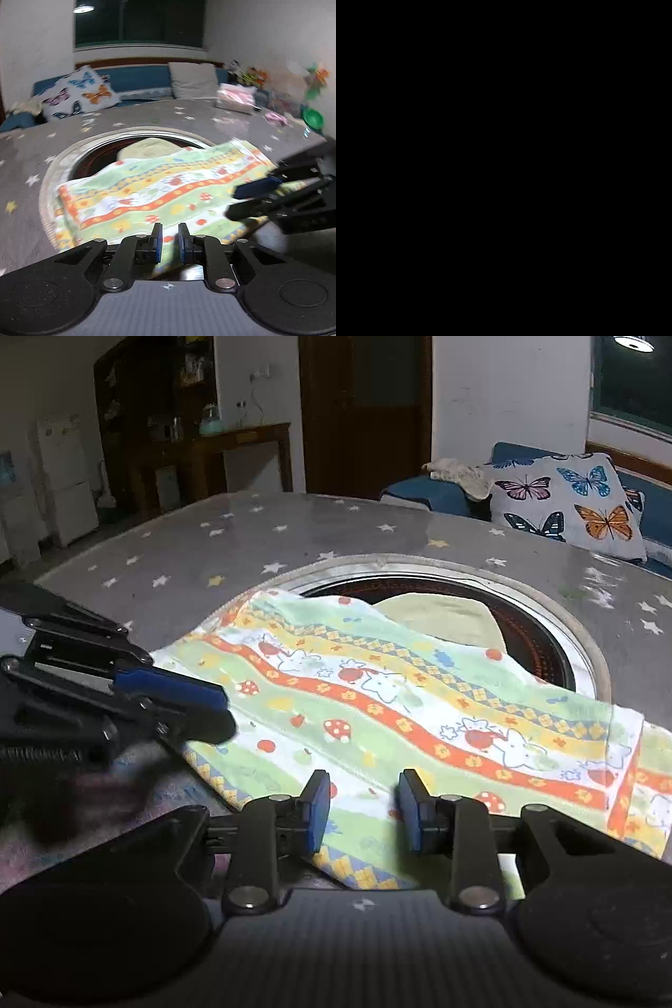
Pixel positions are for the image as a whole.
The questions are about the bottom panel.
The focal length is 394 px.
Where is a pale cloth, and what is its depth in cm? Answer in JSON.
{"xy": [442, 623], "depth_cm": 28.9}
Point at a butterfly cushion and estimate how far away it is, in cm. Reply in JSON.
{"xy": [569, 501], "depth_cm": 117.0}
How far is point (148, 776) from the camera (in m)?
0.182
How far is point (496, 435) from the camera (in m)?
1.526
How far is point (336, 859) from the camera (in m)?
0.137
